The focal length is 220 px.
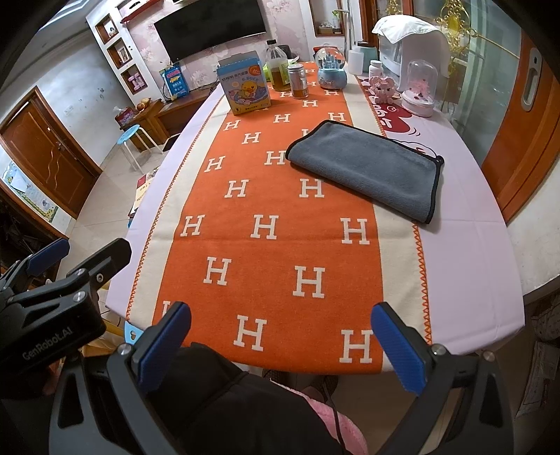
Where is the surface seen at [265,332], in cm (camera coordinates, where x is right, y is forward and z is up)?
(-2.3, 27.9, -12.8)

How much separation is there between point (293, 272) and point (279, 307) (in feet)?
0.19

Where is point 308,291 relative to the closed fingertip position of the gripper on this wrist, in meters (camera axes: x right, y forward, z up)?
(0.037, 0.167, -0.036)

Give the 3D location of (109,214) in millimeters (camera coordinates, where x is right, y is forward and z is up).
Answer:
(-1895, 1778, 291)

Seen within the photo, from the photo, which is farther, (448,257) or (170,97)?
(170,97)

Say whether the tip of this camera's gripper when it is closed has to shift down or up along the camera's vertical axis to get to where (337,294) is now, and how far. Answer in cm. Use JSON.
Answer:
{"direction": "down", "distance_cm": 3.9}

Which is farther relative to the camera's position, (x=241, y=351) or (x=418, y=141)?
(x=418, y=141)

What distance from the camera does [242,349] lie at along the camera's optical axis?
0.27m

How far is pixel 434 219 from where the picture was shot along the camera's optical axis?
30.5 centimetres

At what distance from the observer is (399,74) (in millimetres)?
456

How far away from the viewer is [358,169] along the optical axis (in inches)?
14.39

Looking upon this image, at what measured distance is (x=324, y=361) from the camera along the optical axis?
0.805 feet

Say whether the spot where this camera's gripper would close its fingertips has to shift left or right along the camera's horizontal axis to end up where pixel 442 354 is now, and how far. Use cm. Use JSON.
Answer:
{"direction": "right", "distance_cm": 6.3}

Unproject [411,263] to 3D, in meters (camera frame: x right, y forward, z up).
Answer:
(0.198, 0.281, -0.035)

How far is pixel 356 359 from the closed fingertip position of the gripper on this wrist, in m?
0.19

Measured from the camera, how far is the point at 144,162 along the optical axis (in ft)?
6.70

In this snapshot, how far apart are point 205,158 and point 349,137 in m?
0.35

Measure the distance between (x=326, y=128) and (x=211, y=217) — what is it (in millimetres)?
322

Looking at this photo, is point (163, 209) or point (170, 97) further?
point (170, 97)

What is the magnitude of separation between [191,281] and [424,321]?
37.0 cm

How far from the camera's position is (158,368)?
71 millimetres

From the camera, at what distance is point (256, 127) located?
519mm

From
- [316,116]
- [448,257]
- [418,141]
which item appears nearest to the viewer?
[448,257]

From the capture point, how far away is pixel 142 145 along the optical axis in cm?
211.6

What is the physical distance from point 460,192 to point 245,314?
47.1cm

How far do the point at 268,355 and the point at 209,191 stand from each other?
1.108 ft

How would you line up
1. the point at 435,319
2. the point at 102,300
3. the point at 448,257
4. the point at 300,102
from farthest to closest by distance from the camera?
1. the point at 102,300
2. the point at 300,102
3. the point at 448,257
4. the point at 435,319
